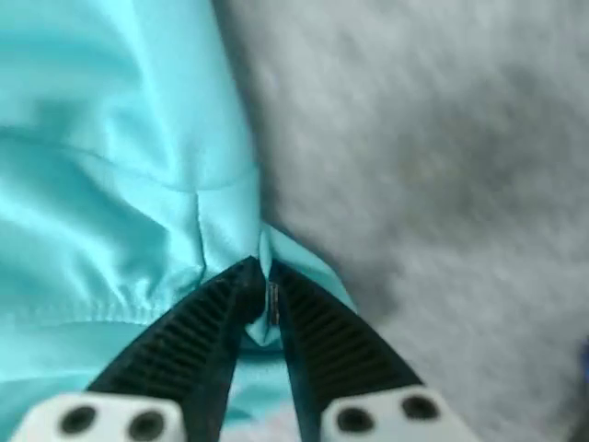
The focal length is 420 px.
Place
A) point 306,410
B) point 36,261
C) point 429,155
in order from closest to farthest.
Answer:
1. point 306,410
2. point 429,155
3. point 36,261

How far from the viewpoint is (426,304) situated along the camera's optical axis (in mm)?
143

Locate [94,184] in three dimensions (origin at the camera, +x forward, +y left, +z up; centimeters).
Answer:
(11.9, 5.5, 0.9)

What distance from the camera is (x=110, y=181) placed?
0.12m

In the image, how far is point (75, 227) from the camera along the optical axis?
122mm

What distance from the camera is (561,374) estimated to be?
6.39 inches

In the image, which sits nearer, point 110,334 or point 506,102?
point 506,102

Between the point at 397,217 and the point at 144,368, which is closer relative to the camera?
the point at 144,368

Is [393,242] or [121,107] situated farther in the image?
[393,242]

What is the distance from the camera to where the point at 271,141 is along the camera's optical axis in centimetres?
11.0

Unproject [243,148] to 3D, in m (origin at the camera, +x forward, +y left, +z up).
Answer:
(0.108, 0.012, 0.017)

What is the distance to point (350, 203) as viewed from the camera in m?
0.12

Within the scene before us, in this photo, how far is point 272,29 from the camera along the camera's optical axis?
3.68 inches

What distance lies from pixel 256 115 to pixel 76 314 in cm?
9.4

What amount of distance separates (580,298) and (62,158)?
16.5 cm

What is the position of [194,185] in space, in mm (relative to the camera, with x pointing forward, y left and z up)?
(114, 26, 8)

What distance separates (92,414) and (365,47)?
92mm

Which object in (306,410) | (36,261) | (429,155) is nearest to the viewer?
(306,410)

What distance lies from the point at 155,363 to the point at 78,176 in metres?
0.06

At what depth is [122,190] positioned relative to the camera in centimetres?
11.9

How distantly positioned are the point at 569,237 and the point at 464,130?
0.05 m

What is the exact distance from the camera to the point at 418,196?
0.12 m

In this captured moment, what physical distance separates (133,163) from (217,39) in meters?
0.04
